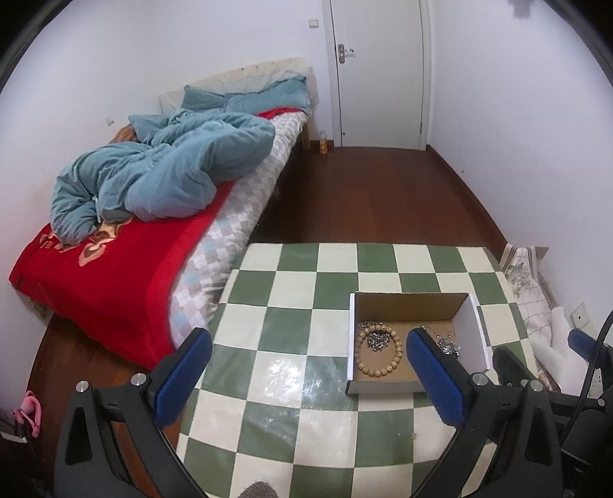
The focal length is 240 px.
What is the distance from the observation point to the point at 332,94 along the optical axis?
1.71 metres

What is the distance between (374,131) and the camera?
6.375 feet

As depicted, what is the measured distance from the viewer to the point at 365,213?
1.30 m

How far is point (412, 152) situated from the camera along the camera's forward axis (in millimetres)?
1967

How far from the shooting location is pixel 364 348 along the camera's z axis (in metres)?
0.32

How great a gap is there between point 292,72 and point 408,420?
2.23 metres

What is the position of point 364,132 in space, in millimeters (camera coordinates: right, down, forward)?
(535, -1221, 1967)

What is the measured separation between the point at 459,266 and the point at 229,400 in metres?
0.47

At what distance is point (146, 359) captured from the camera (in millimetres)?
447

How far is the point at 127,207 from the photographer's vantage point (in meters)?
0.54

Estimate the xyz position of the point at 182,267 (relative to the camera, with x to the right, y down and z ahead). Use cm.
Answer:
(-25.0, 1.4, 42.1)

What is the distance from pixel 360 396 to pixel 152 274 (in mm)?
422

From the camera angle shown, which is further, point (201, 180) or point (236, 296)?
point (201, 180)

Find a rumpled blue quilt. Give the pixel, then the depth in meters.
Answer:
(160, 176), 0.447 meters

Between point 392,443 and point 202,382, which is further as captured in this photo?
point 202,382

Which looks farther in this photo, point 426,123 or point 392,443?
point 426,123

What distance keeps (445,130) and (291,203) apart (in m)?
1.45

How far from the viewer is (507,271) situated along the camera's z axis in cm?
59.0

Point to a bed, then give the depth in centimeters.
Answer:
(126, 268), 40.5 centimeters
